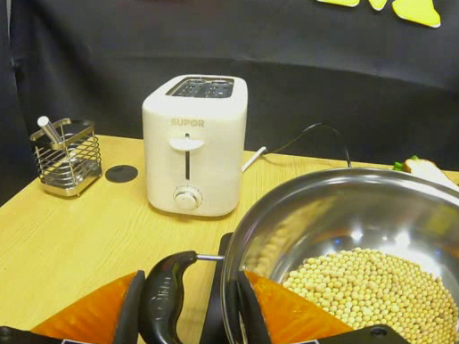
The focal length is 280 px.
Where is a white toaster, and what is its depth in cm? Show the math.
Location: (195, 109)
Edge pixels: (144, 141), (243, 148)
Size in pixels = √((243 - 144)² + (148 - 141)²) = 99 px
True size ≈ 11.1 cm
Distance = focal length · true size / size in pixels = 280 · 11.1 / 99 = 31.4 cm
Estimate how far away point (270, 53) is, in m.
0.533
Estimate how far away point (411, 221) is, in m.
0.210
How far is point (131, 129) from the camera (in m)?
0.620
